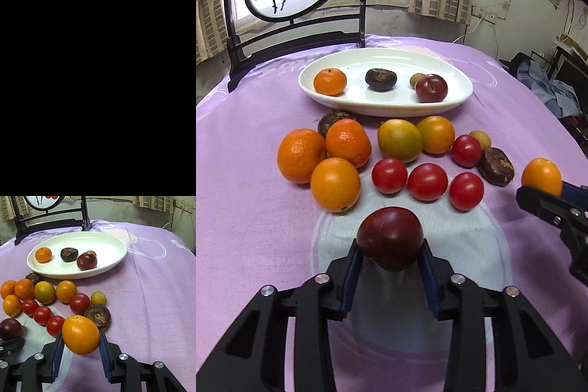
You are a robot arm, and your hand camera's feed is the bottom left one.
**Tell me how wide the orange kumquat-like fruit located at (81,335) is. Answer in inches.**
The width of the orange kumquat-like fruit located at (81,335) is 1.3 inches.

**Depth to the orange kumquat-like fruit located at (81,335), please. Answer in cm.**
From the lens, the orange kumquat-like fruit located at (81,335) is about 9.8 centimetres away.

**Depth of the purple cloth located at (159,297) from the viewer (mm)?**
Along the camera's viewing axis, the purple cloth located at (159,297) is 190 millimetres out.

